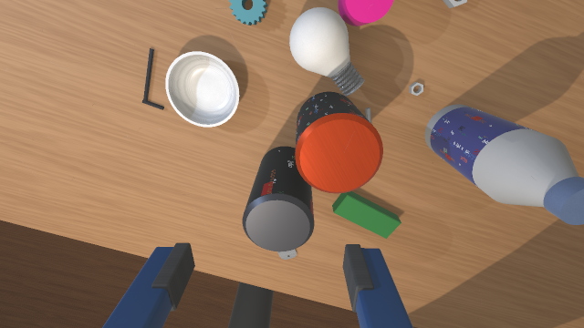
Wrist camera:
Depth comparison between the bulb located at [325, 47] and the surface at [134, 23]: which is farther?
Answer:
surface at [134, 23]
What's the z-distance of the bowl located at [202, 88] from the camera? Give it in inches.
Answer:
11.6
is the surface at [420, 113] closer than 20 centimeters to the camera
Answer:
no
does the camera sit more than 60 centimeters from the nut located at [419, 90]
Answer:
no
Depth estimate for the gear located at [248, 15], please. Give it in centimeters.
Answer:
25.2
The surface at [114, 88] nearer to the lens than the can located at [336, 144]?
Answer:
no
